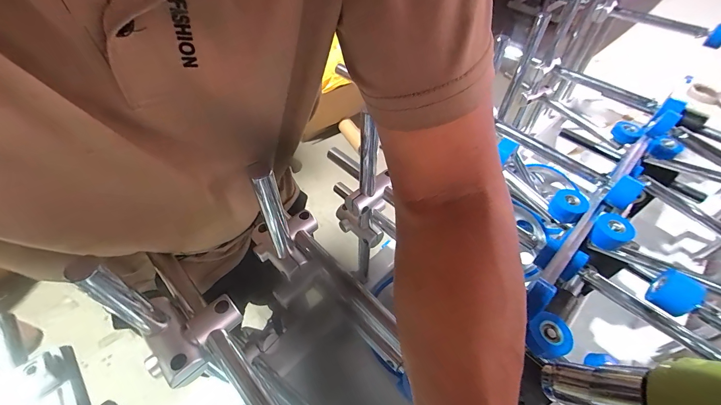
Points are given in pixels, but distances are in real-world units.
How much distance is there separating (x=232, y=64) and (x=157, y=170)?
3.85 inches

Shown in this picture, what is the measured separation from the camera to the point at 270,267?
54.7 centimetres

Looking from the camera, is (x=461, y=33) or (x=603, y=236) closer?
(x=461, y=33)

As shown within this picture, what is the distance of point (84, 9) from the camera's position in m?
0.12

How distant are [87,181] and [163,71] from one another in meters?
0.09

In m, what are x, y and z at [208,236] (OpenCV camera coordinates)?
(-0.172, 0.039, 0.356)

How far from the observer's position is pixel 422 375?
20.4cm

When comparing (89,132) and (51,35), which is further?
(89,132)

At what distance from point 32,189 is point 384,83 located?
198 millimetres

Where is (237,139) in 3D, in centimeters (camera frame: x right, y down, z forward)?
(-8.9, -4.6, 22.8)

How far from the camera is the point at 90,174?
0.18 metres

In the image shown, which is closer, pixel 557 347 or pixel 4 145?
pixel 4 145

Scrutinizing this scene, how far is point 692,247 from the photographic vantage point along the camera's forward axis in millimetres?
770

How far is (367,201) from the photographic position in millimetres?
436

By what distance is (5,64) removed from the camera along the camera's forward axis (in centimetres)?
12.3

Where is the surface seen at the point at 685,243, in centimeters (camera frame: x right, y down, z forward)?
(81.0, 10.3, 78.5)

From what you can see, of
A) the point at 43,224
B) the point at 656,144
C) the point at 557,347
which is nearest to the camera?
the point at 43,224

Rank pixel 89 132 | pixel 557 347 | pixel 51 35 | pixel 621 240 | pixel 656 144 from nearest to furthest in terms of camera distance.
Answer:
pixel 51 35
pixel 89 132
pixel 557 347
pixel 621 240
pixel 656 144

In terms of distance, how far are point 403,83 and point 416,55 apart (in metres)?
0.01

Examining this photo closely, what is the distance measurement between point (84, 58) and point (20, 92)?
0.03 metres

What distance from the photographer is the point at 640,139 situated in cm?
61.3

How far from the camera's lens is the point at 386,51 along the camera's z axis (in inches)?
6.29

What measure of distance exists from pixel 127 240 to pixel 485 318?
28.2cm
